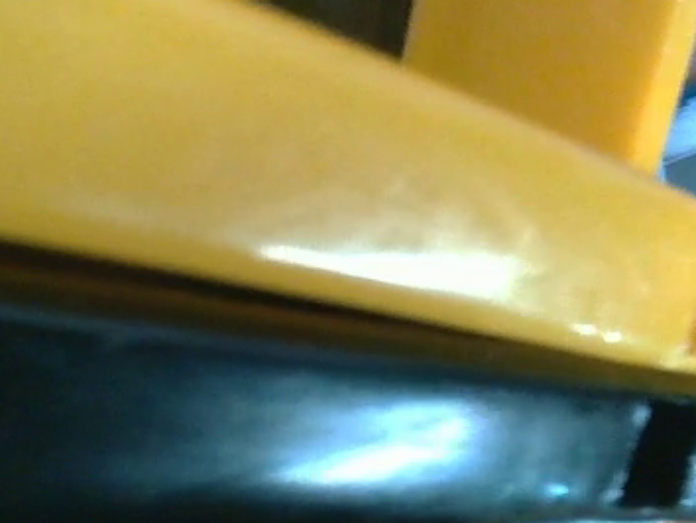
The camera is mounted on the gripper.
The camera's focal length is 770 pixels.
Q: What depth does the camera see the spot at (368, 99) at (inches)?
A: Depth: 1.2 in.
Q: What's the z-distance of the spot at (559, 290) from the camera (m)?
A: Looks like 0.038 m.
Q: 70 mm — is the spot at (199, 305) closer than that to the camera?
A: yes
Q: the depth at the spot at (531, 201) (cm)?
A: Around 3.6 cm.
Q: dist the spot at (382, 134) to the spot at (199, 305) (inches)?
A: approx 0.4 in
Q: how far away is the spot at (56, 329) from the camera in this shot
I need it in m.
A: 0.026 m from the camera.
